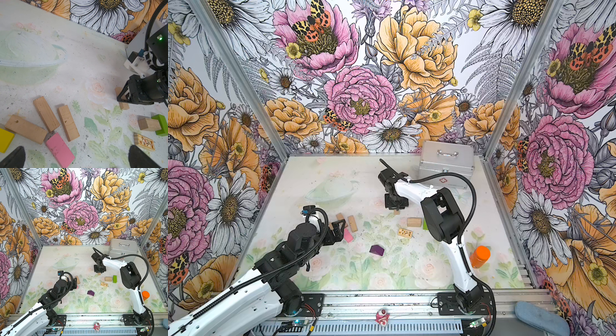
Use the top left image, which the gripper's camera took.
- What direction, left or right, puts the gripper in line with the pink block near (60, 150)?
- Left
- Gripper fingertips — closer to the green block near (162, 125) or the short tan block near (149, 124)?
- The short tan block
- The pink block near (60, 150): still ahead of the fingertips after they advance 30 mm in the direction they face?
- Yep
